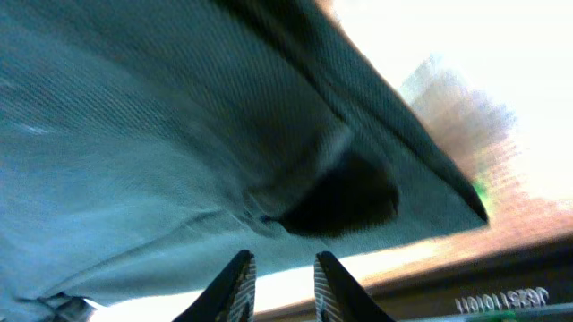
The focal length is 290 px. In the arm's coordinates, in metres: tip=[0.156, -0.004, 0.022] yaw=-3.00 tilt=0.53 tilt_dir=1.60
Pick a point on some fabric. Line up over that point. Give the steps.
Fabric: pixel (179, 134)
Where the gripper would land: (288, 198)
Error right in the picture ~ -0.036 m
Error up in the picture ~ 0.024 m
Picture right, in the arm's axes = (cos(yaw), sin(yaw)) = (cos(-3.00), sin(-3.00)) = (-0.990, -0.141)
Picture up, in the arm's axes = (-sin(yaw), cos(yaw)) = (0.141, -0.990)
Move = error right * picture right + error up * picture up = -0.036 * (-0.990, -0.141) + 0.024 * (0.141, -0.990) = (0.039, -0.019) m
Goal = tip + move = (0.156, -0.004) + (0.039, -0.019) = (0.195, -0.023) m
Length of the move = sqrt(0.039**2 + (-0.019)**2) = 0.043 m
Lined up before moving (within 0.02 m)? 0.043 >= 0.02, so no
